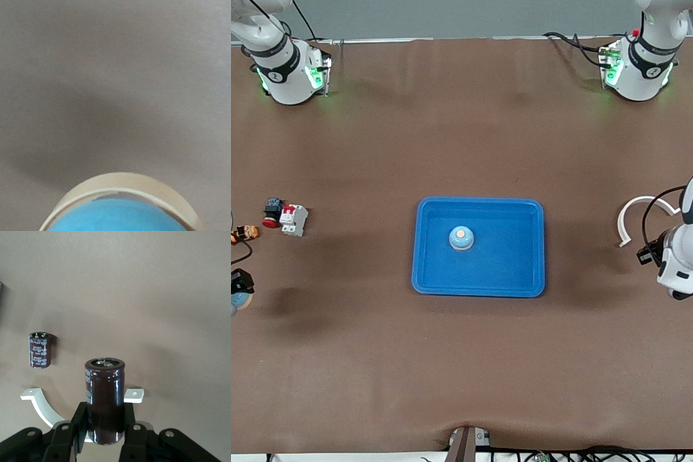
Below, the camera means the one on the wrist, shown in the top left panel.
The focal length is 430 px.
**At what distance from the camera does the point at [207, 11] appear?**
around 9.9 inches

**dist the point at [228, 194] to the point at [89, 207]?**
around 6.4 inches

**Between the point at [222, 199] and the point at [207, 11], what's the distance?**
around 4.6 inches

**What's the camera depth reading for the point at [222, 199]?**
around 10.7 inches

